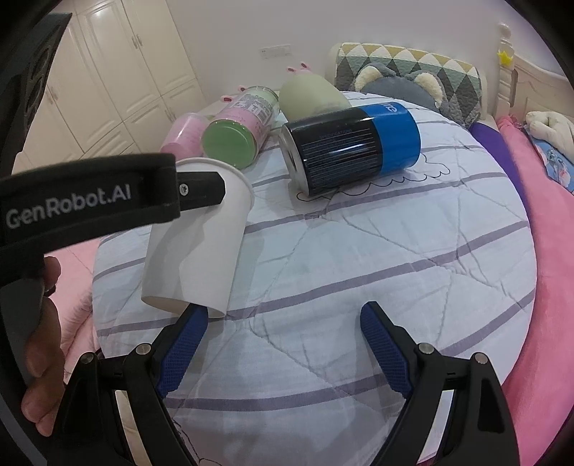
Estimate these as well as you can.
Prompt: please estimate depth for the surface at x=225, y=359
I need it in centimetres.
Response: 11.3 cm

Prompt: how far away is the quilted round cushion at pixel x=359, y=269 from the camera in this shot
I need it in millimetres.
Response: 130 mm

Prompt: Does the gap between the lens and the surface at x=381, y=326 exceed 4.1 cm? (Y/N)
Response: Y

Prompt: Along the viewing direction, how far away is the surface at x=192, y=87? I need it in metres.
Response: 1.476 m

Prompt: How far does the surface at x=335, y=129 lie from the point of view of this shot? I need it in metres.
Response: 0.139 m

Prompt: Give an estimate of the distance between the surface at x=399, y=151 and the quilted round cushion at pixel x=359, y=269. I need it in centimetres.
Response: 9.9 cm

